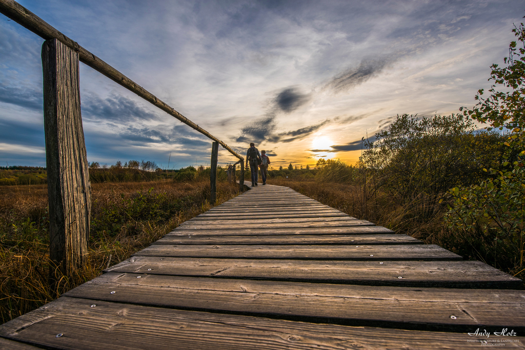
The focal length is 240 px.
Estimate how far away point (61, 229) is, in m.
0.970
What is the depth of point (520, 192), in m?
1.325
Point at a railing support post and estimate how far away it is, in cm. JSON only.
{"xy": [65, 160], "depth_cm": 98.8}
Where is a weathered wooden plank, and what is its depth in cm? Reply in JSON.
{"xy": [302, 252], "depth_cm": 109.9}
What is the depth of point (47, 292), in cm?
92.6
